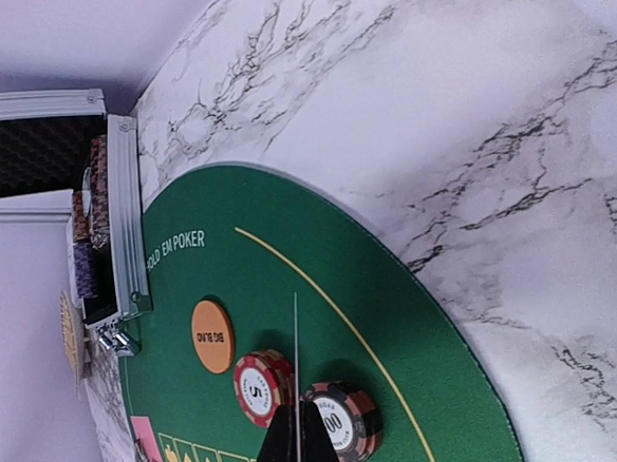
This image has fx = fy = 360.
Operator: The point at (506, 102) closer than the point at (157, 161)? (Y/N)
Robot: Y
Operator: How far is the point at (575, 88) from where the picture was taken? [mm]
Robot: 87mm
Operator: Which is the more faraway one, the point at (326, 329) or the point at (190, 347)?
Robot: the point at (190, 347)
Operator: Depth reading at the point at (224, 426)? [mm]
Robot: 223mm
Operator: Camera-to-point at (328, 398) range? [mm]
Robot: 144mm
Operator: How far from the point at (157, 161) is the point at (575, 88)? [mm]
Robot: 305mm
